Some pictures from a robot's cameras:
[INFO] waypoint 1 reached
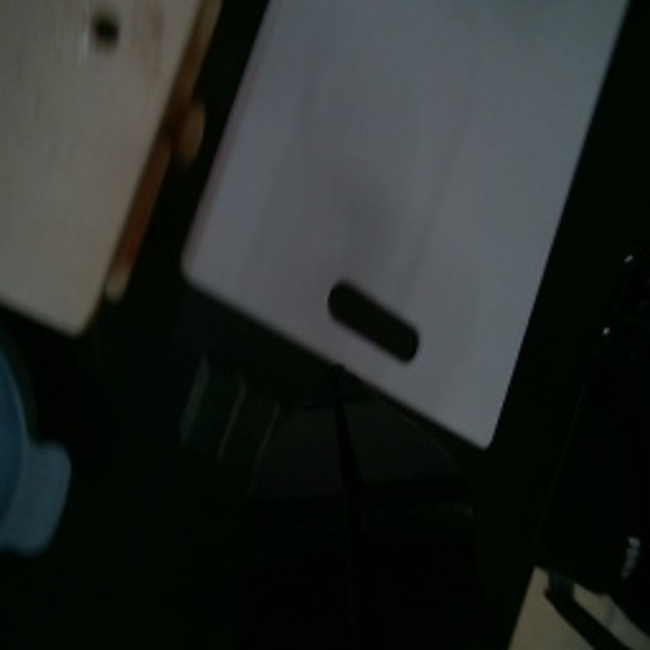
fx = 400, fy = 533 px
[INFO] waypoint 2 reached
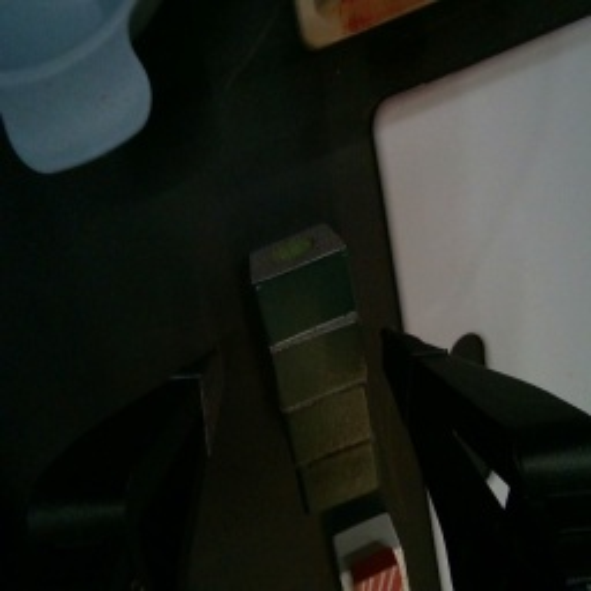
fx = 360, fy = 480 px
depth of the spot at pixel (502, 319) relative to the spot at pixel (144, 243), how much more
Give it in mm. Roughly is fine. About 27 mm
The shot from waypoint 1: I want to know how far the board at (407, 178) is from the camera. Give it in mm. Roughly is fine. About 290 mm
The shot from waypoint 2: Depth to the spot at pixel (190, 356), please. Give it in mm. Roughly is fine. About 176 mm
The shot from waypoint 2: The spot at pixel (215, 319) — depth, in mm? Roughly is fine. About 173 mm
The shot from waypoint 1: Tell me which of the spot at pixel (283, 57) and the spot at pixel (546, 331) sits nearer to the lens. The spot at pixel (283, 57)
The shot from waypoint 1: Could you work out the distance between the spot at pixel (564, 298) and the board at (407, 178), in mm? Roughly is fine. About 177 mm
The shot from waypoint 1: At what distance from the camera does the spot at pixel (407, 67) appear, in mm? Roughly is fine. About 285 mm
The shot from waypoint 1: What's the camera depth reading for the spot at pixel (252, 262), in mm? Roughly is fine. About 255 mm
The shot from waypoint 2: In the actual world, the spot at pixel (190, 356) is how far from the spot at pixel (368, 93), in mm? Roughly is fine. About 122 mm
